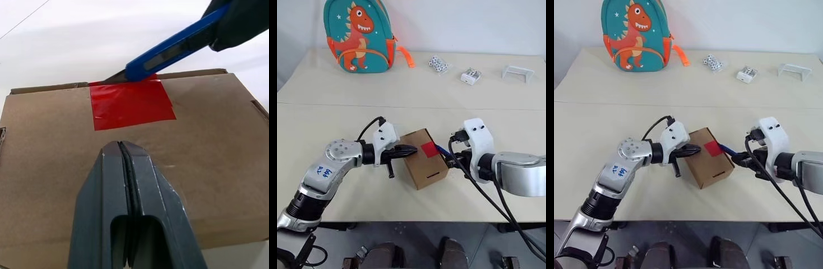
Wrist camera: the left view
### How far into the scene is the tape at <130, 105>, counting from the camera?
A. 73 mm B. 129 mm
B. 129 mm

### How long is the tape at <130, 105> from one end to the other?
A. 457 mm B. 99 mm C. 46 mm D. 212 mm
C. 46 mm

